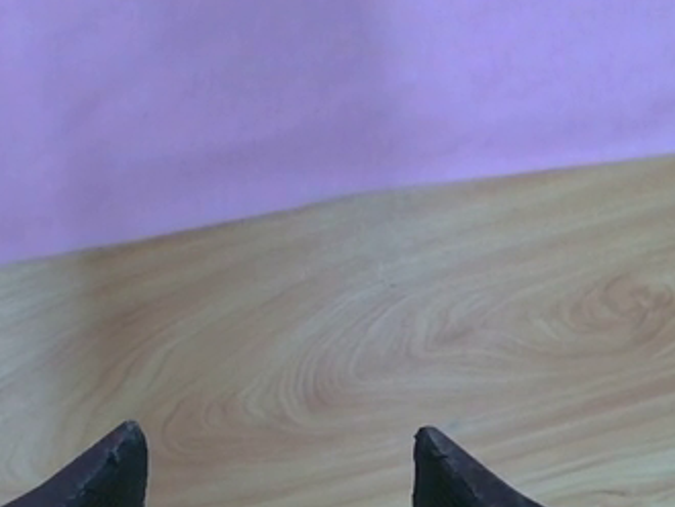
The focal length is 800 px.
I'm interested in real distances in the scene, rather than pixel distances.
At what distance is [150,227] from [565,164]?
14.6 centimetres

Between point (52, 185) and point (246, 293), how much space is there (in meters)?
0.07

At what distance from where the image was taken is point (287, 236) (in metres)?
0.27

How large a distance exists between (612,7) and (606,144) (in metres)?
0.05

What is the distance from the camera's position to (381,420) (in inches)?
11.43

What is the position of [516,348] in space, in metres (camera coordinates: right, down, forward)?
(0.066, 0.036, 0.300)

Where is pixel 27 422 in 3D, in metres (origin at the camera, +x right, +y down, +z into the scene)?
(-0.104, 0.056, 0.256)

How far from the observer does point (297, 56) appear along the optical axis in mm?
262

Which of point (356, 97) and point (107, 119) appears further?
point (356, 97)

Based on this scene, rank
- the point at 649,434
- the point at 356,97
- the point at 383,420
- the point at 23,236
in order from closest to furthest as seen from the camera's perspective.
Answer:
1. the point at 23,236
2. the point at 356,97
3. the point at 383,420
4. the point at 649,434

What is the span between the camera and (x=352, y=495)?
0.958 feet

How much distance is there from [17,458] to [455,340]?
15.9 centimetres

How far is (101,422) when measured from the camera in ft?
0.86

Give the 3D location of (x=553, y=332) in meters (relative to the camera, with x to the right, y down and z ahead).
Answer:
(0.080, 0.030, 0.303)

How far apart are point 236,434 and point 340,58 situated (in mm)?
132

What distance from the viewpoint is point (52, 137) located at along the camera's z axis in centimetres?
24.5

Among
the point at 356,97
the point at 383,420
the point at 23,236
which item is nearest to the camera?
the point at 23,236

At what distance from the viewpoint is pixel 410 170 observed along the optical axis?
0.909 ft

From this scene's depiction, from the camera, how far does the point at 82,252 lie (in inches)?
9.99

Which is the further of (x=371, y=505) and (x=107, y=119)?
(x=371, y=505)

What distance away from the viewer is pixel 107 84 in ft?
0.81

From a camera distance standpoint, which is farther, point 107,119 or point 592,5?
point 592,5

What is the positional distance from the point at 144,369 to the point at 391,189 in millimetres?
104
